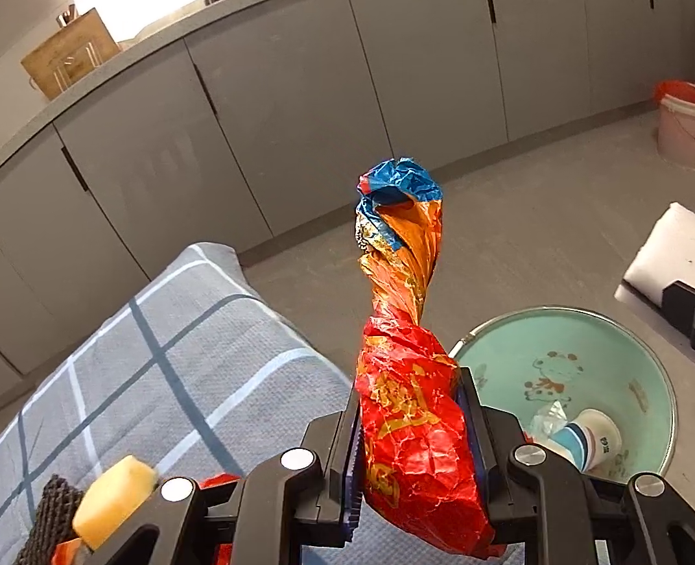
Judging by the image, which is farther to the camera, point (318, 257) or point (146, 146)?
point (318, 257)

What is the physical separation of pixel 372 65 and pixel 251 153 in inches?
15.68

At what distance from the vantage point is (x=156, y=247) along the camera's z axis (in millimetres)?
1107

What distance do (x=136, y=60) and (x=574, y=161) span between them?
4.444 feet

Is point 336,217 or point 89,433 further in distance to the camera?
point 336,217

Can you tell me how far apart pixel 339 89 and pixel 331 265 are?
1.613ft

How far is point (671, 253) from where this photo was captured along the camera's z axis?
0.390ft

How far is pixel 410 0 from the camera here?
0.86m

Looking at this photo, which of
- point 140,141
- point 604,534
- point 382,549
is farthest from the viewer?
point 140,141

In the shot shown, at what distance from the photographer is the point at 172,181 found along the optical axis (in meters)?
1.01

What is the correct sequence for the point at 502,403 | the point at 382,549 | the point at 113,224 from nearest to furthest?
1. the point at 382,549
2. the point at 502,403
3. the point at 113,224

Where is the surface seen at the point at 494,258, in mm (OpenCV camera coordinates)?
(370, -61, 961)

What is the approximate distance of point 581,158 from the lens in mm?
1154

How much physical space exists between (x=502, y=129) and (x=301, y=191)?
2.218 feet

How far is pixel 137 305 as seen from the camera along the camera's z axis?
396mm

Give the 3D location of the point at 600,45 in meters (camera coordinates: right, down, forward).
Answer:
(0.857, -0.855, 1.020)

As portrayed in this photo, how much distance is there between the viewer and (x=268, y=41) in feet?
2.81

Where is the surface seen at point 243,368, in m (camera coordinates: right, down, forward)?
(-0.078, 0.062, 0.284)

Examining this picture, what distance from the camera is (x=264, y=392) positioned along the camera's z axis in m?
0.26

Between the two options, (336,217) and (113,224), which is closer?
(113,224)

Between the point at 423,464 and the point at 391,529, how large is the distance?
0.424 feet

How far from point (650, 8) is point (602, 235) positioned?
106.6 cm

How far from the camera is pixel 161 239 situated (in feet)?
3.60
